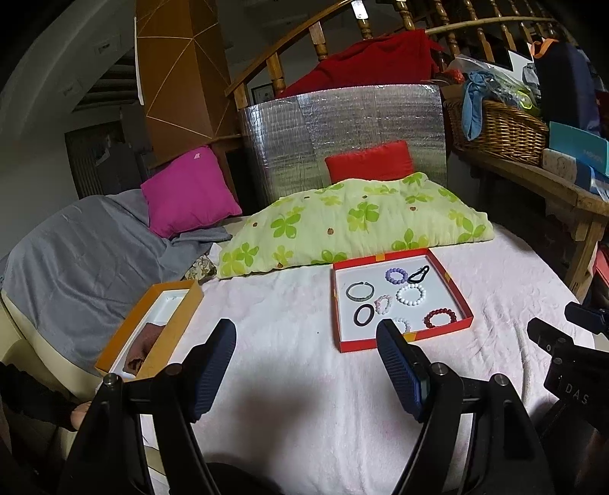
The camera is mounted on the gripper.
Judging by depth only, is the surface at (479,338) nearer to the viewer than the orange box at (178,324)? Answer yes or no. -> Yes
Determine whether the surface at (484,282) or the surface at (275,191) is closer to the camera. -> The surface at (484,282)
Need the closer of the surface at (236,427) and the surface at (409,177) to the camera. -> The surface at (236,427)
Give the depth of the surface at (314,180) relative to the camera. [centimetres] -> About 115.4 centimetres
Estimate depth: the surface at (237,99). [centimetres] -> About 100.1 centimetres
